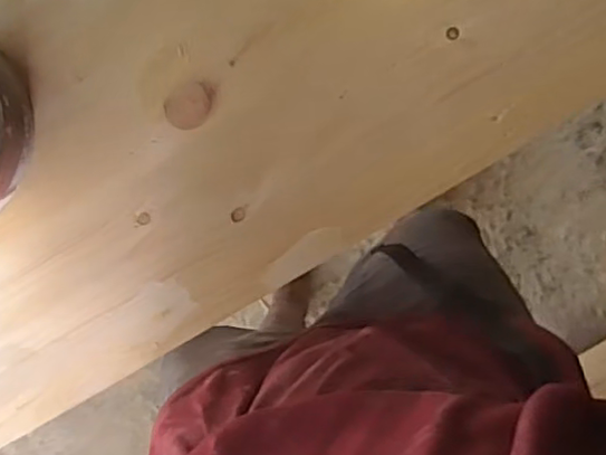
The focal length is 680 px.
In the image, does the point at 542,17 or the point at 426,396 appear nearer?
the point at 426,396

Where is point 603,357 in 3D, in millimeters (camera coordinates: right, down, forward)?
(519, 230, 1362)

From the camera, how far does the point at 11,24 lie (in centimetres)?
50.8

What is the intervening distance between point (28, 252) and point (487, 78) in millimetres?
399

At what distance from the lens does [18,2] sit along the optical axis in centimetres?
50.9

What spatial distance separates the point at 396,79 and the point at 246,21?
129mm

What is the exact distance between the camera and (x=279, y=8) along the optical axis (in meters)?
0.546

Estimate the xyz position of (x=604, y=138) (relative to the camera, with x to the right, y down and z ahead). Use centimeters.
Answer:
(56.6, -17.7, 146.4)

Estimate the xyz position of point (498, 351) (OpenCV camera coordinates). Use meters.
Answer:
(0.137, 0.090, 0.541)

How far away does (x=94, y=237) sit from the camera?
21.27 inches

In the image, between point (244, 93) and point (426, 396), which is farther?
point (244, 93)

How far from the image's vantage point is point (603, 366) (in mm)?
1328

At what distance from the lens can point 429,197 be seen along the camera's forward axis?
57.7 cm

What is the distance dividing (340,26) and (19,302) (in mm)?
348

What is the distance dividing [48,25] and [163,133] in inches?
5.08

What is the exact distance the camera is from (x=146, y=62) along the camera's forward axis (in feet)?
1.745

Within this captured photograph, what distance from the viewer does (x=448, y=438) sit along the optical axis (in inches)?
14.66

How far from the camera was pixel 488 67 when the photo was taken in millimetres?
579

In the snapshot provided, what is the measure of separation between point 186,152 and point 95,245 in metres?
0.108

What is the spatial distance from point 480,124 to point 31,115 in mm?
363
